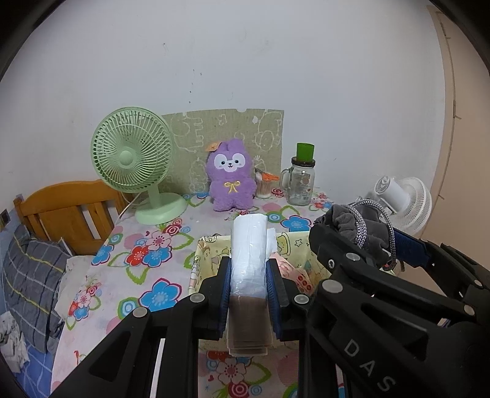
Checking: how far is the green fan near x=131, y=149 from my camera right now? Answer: about 33.3 cm
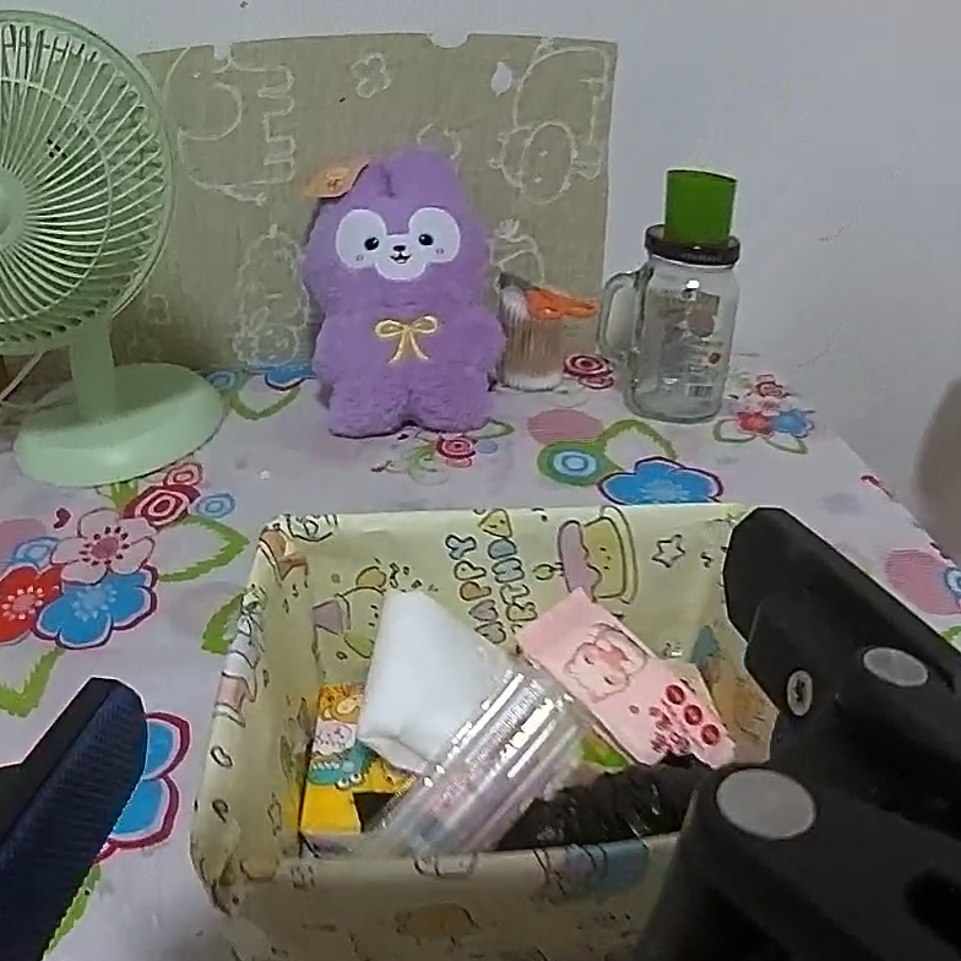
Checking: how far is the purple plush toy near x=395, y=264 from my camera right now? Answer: about 52.0 cm
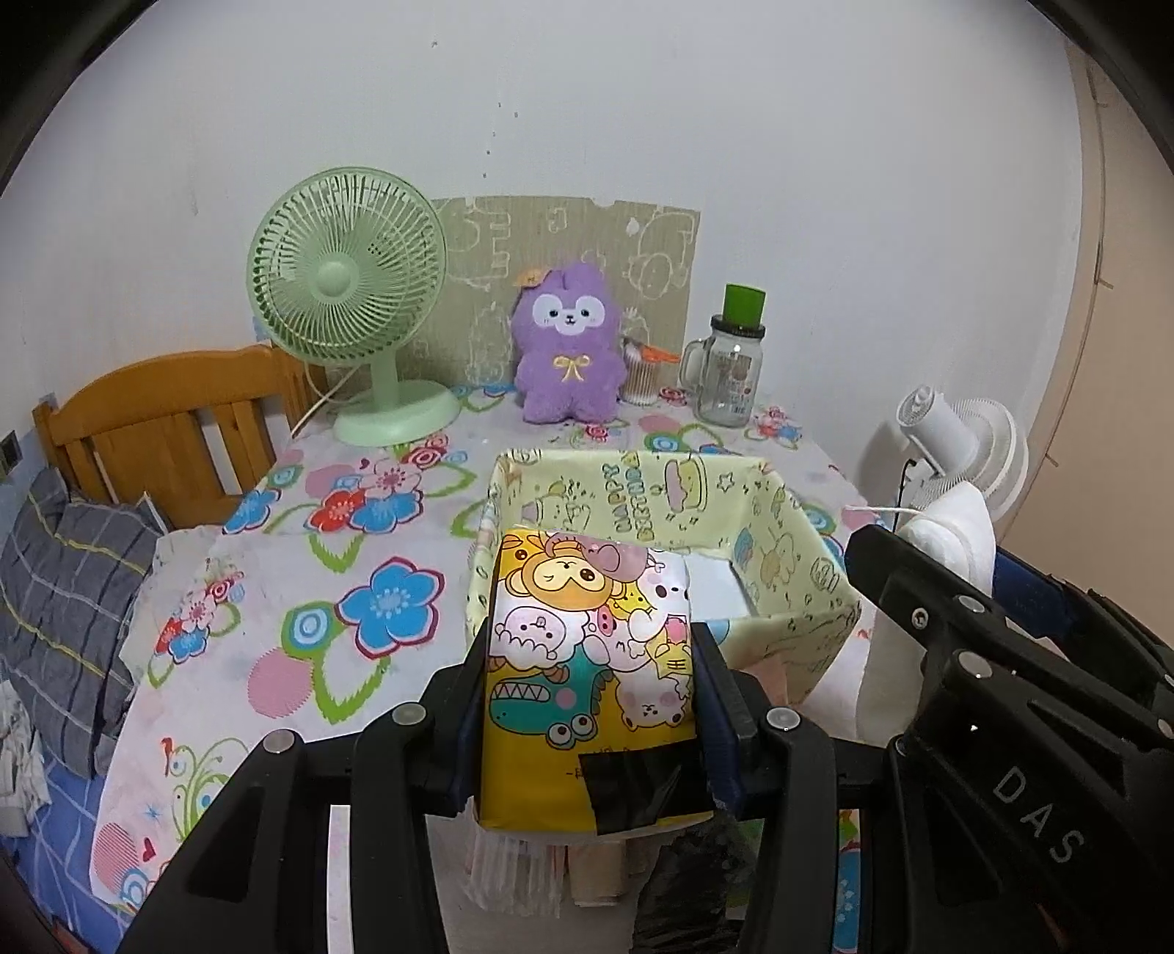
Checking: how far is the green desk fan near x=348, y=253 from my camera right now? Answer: about 32.1 cm
